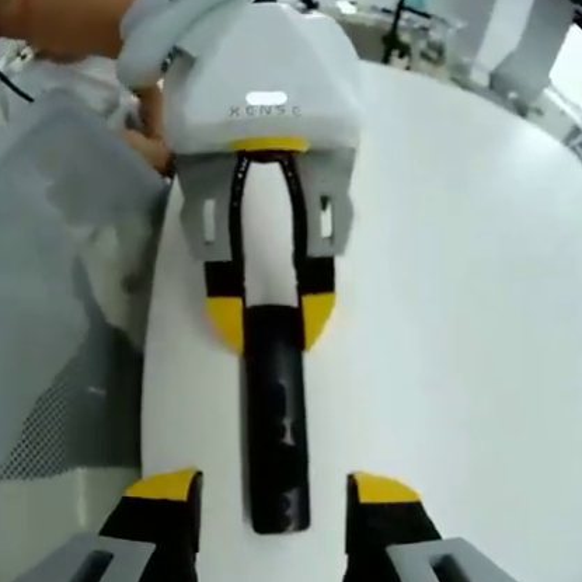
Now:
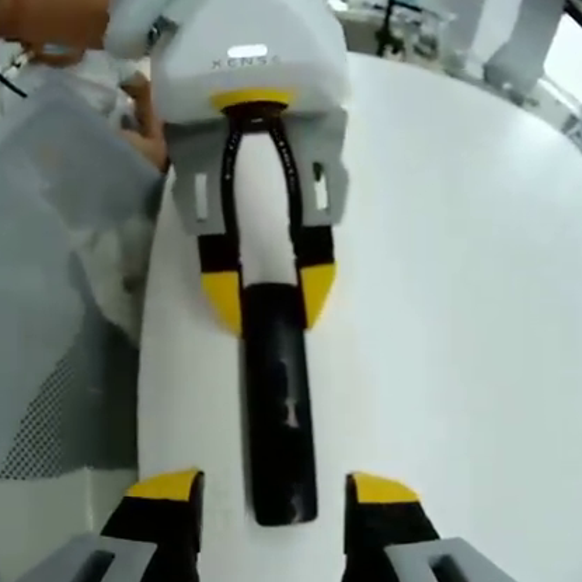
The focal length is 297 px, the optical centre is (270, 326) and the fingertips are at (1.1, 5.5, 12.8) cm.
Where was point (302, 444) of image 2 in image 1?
[298, 459]
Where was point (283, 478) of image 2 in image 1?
[279, 490]
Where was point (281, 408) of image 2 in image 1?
[278, 427]
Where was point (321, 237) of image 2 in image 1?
[324, 267]
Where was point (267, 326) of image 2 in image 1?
[267, 347]
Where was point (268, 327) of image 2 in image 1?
[268, 348]
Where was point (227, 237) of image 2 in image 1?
[233, 264]
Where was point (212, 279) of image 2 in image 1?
[217, 303]
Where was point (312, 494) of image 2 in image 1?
[305, 505]
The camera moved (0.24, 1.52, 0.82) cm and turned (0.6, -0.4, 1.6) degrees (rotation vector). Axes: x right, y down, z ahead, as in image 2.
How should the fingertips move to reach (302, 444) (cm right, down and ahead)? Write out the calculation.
Match in image 1: (298, 459)
Lens distortion: too large to triangulate
Estimated depth ≈ 16.9 cm
Right of the camera ≈ 1.9 cm
Down from the camera ≈ 7.2 cm
Offset = (right, down, depth) − fingertips = (1.9, 7.2, 16.9) − (1.1, 5.5, 12.8) = (0.8, 1.7, 4.1) cm
Between the fingers? no
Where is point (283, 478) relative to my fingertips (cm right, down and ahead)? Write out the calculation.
Match in image 1: (279, 490)
Lens distortion: too large to triangulate
Estimated depth ≈ 16.2 cm
Right of the camera ≈ 0.8 cm
Down from the camera ≈ 9.2 cm
Offset = (right, down, depth) − fingertips = (0.8, 9.2, 16.2) − (1.1, 5.5, 12.8) = (-0.3, 3.7, 3.4) cm
Between the fingers? no
